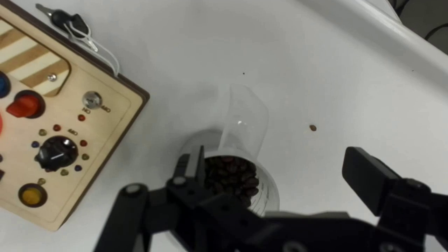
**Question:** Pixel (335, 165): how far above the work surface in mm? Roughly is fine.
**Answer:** 0 mm

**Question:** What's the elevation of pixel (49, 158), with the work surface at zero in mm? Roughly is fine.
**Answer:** 48 mm

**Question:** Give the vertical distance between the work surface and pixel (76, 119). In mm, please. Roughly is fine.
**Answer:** 31 mm

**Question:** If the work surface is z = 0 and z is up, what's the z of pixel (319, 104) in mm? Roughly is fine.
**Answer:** 0 mm

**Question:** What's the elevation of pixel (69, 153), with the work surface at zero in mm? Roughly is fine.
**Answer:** 39 mm

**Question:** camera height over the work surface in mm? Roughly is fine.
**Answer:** 244 mm

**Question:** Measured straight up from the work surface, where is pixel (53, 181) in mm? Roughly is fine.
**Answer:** 31 mm

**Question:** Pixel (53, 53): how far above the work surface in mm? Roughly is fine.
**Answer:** 35 mm

